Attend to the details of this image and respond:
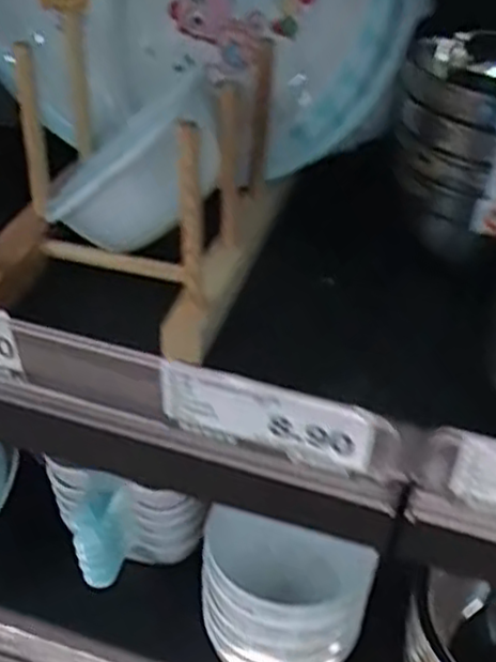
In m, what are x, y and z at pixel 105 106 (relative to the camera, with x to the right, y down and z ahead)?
(-0.084, -0.132, 0.475)

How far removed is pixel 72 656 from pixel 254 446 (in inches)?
12.12

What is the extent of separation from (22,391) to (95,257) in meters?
0.093

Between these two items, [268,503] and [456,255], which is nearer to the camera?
[268,503]

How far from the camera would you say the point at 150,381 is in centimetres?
33.9

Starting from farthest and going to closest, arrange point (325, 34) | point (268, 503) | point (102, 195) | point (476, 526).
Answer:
point (325, 34), point (102, 195), point (268, 503), point (476, 526)

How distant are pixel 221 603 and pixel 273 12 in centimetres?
34.5

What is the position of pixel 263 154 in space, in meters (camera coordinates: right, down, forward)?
(0.010, -0.101, 0.455)

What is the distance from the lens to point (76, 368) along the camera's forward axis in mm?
350

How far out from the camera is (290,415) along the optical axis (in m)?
0.315

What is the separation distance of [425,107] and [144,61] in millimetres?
160

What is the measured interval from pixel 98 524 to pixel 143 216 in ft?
0.730

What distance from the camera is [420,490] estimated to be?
31.5cm

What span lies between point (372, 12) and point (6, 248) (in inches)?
8.75

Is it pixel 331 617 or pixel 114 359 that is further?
pixel 331 617

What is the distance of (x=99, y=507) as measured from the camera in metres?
0.518

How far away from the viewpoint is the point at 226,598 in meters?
0.463

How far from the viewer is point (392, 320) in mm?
439

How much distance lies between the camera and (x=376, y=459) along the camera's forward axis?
31.4 cm

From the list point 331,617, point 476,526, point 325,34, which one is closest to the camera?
point 476,526

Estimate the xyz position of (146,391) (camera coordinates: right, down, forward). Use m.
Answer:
(-0.045, 0.028, 0.345)

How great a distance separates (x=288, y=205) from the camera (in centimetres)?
45.9

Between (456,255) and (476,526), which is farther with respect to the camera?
(456,255)
